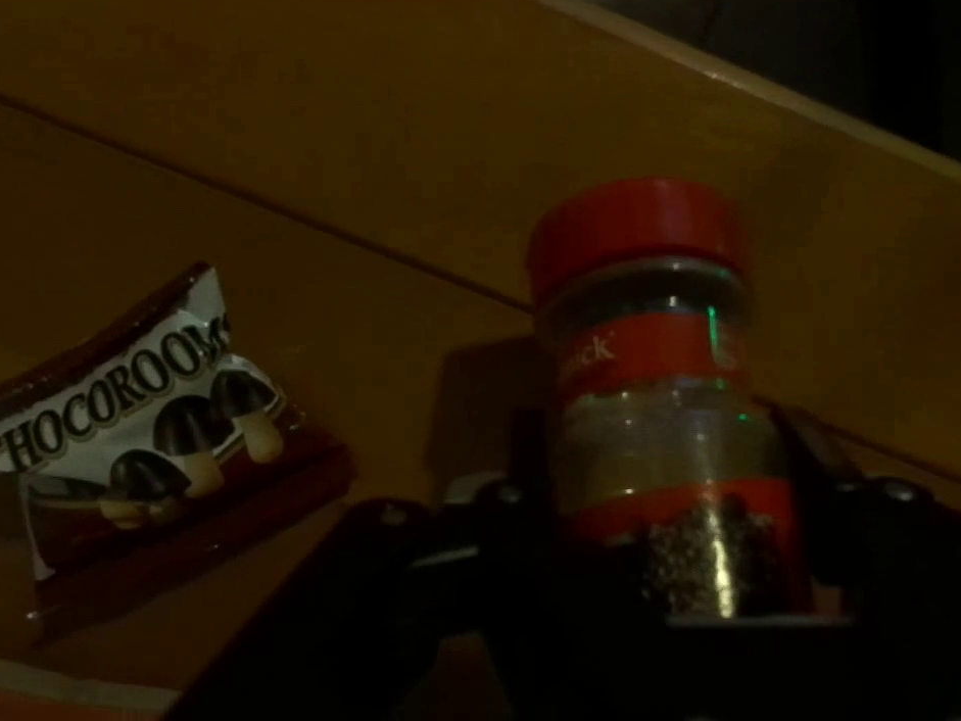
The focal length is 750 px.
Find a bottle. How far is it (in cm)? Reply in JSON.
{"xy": [666, 451], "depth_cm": 13.5}
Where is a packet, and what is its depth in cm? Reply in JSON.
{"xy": [166, 459], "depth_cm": 20.1}
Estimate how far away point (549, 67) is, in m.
0.210
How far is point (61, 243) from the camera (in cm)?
22.2
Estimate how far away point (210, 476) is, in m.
0.208
